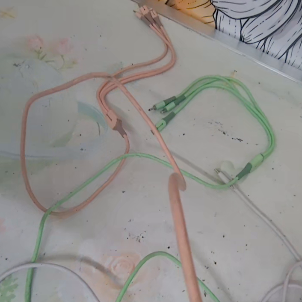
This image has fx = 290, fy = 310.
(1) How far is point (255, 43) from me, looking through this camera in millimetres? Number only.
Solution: 451
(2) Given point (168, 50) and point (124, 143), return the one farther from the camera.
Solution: point (168, 50)
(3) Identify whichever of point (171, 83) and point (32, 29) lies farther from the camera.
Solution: point (32, 29)
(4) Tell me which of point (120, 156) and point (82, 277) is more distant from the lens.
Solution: point (120, 156)
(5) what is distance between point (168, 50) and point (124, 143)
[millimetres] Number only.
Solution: 155
